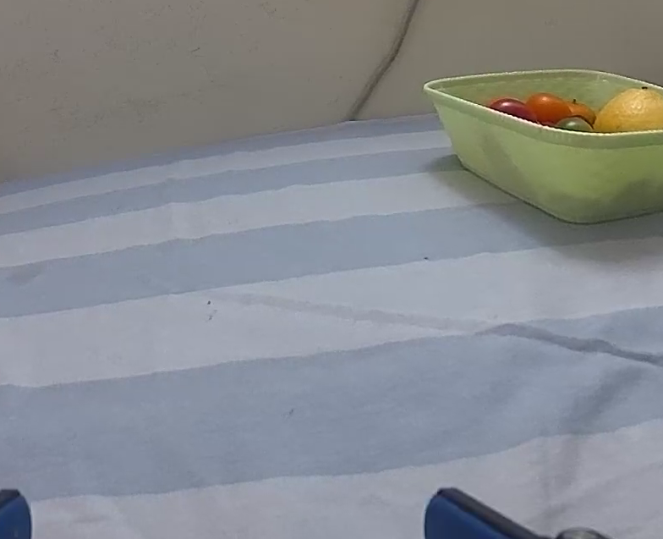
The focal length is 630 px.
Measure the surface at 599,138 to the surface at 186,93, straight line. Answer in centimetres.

38.6 centimetres

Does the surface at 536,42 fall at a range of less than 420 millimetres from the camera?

no

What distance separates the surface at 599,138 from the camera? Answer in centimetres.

28.8 centimetres

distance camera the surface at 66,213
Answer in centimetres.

42.0 centimetres

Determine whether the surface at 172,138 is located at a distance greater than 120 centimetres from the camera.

no

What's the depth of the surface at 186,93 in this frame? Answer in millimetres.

555 millimetres

